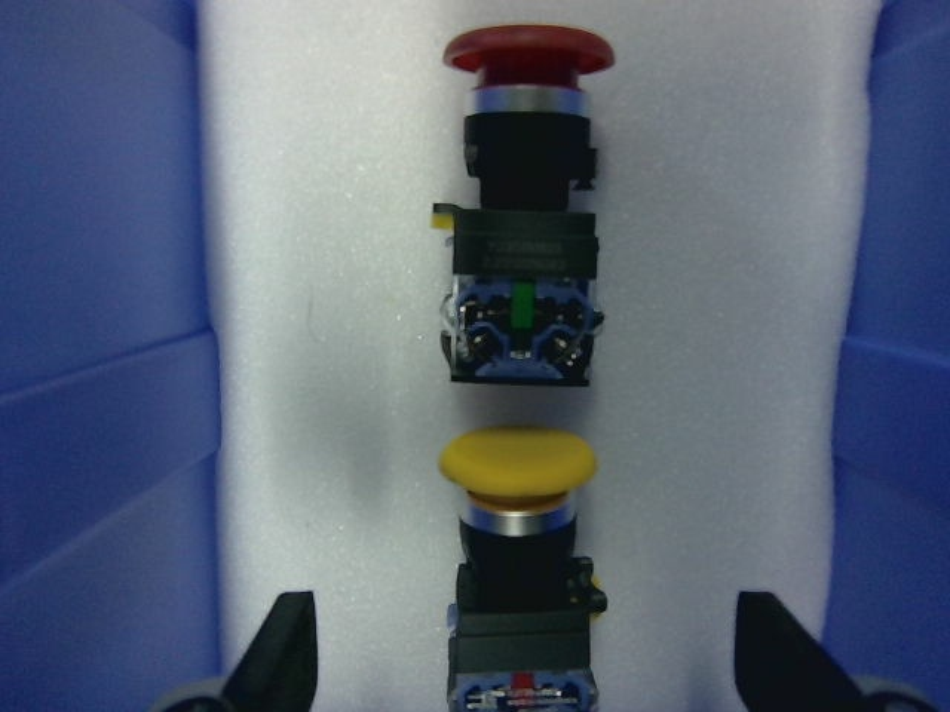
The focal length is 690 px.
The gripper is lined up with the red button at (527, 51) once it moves 2 mm left and 123 mm up.
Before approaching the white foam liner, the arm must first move 51 mm right and 50 mm up.
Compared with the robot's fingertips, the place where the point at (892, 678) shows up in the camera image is lower.
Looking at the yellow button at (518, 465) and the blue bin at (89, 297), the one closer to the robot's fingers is the yellow button.
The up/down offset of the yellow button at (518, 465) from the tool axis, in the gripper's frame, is 32 mm up.
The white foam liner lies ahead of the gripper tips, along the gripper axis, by 33 mm.
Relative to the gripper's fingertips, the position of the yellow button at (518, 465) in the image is higher.
